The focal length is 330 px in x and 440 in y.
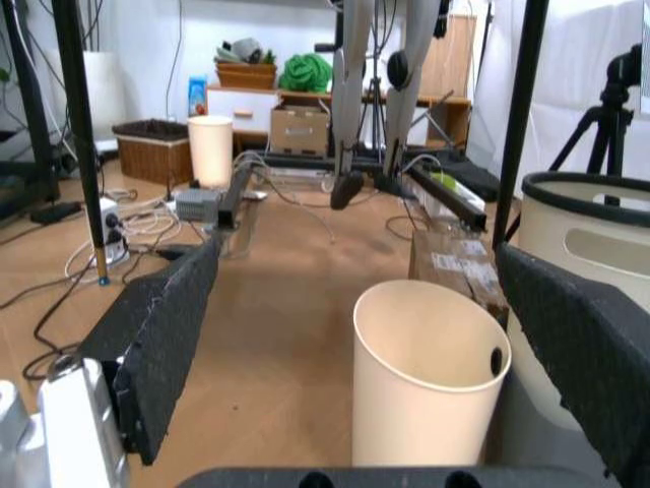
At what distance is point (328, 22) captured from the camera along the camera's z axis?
2369 millimetres

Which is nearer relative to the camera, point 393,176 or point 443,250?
point 443,250

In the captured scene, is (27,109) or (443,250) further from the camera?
(27,109)

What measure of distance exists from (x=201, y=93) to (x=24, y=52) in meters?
1.006

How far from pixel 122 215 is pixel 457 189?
5.695 ft

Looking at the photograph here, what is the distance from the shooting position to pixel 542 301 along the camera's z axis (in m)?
0.095

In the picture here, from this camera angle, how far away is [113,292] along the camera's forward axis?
100.6 cm

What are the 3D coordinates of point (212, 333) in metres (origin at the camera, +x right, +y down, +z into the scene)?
(-0.296, 0.185, 0.891)

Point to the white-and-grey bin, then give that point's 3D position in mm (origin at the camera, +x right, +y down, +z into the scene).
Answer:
[584, 235], at (283, -6, 352)

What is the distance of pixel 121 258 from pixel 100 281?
0.110m

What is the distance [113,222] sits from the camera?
3.581 ft

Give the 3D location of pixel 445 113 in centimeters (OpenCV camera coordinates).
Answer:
(92.2, -72.4, 246.2)

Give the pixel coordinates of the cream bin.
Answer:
[428, 381]

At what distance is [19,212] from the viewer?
138.7cm

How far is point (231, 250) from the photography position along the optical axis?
4.201 feet

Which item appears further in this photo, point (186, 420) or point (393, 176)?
point (393, 176)

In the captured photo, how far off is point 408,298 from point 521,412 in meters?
0.213

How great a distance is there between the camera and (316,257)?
50.44 inches

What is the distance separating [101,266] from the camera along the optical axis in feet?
3.317
